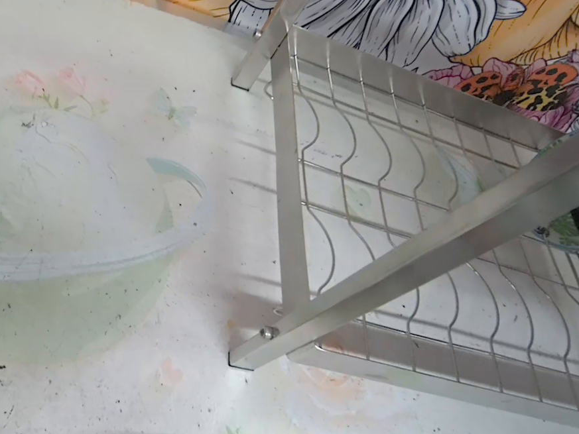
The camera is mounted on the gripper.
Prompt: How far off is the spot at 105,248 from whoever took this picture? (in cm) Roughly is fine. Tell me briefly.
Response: From the viewpoint of this photo, the spot at 105,248 is 30 cm away.

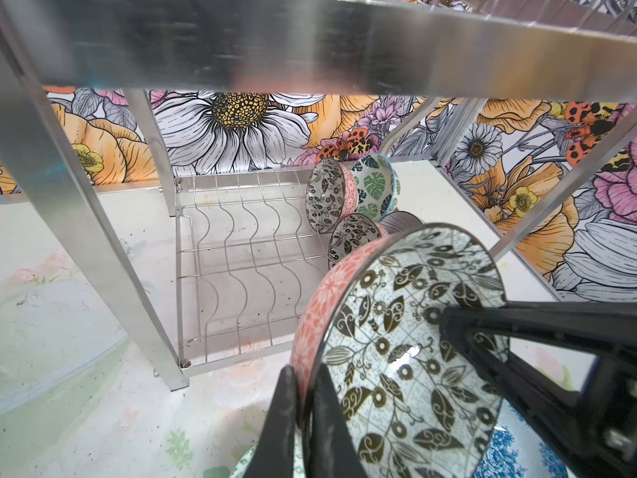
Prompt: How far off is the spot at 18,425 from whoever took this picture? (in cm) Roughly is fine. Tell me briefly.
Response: From the viewpoint of this photo, the spot at 18,425 is 27 cm away.

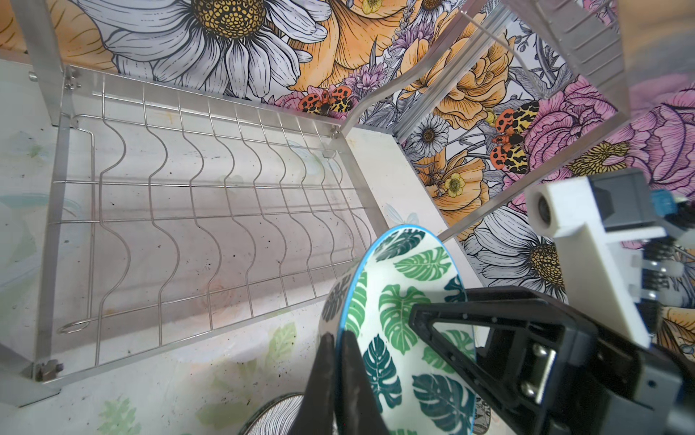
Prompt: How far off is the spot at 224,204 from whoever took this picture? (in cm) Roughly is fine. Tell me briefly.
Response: From the viewpoint of this photo, the spot at 224,204 is 34 cm away.

